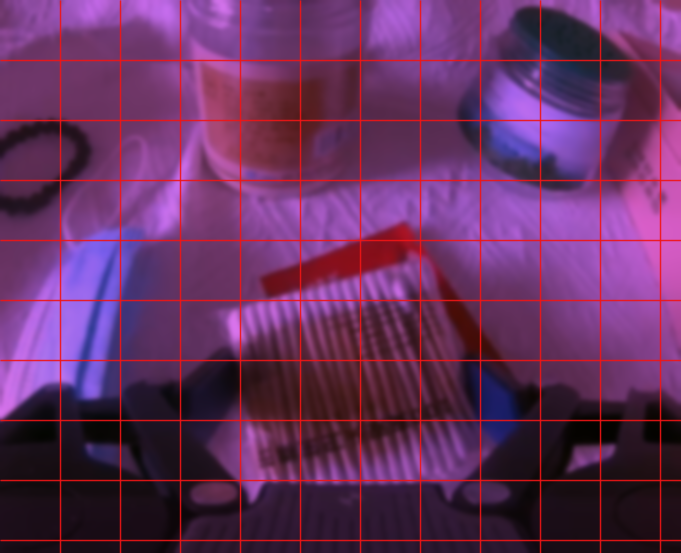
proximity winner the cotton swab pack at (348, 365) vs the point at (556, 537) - The point at (556, 537)
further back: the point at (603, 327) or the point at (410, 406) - The point at (603, 327)
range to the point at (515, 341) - 179 mm
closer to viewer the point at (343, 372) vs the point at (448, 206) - The point at (343, 372)
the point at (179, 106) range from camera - 230 mm
